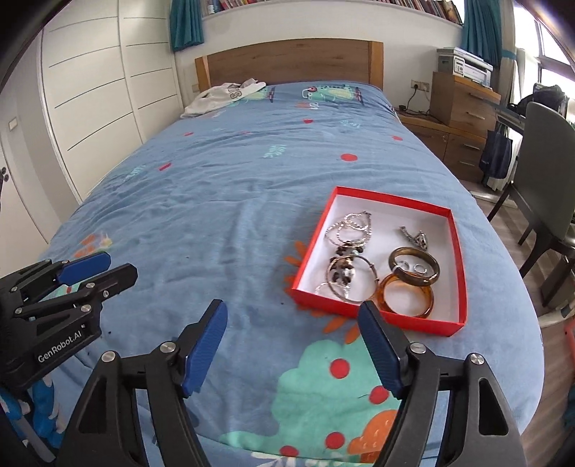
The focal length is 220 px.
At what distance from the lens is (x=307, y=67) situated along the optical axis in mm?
1317

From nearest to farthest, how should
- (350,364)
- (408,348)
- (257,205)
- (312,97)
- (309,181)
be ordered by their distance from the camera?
(408,348) → (350,364) → (257,205) → (309,181) → (312,97)

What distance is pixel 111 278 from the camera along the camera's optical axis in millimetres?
117

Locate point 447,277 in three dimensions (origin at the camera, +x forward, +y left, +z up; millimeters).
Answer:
(249, -214, -44)

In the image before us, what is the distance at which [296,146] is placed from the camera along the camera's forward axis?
593 mm

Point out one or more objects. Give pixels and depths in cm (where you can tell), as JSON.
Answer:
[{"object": "watch", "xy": [415, 235], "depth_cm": 31.3}, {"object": "brown bangle", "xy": [413, 266]}, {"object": "hoop", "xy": [345, 271]}, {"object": "wooden headboard", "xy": [287, 61], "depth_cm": 130.2}, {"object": "white garment", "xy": [222, 95], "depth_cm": 121.4}, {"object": "amber bangle", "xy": [406, 295]}]

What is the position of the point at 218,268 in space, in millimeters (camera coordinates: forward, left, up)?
(297, 103, -33)

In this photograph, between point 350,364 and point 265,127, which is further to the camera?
point 265,127

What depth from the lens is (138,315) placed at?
0.252m

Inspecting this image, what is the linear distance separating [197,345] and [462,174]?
2035mm

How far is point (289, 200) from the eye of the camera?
15.61 inches

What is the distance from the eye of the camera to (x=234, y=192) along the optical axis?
43.3 centimetres

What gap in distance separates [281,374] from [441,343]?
0.182 metres

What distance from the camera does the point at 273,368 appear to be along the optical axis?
20.4 cm

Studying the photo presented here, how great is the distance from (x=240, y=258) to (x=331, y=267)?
0.410 ft

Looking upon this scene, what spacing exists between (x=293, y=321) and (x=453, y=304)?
20.1cm

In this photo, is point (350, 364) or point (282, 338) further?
point (282, 338)

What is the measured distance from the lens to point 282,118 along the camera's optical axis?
0.849 metres
